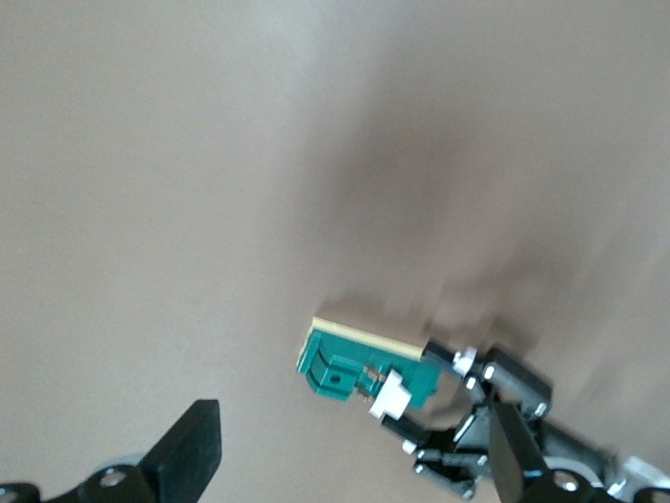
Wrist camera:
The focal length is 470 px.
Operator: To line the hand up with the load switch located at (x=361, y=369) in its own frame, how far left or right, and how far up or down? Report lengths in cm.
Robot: 1.1 cm left, 6.9 cm down
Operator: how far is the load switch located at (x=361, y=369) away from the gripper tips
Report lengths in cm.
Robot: 22.7 cm
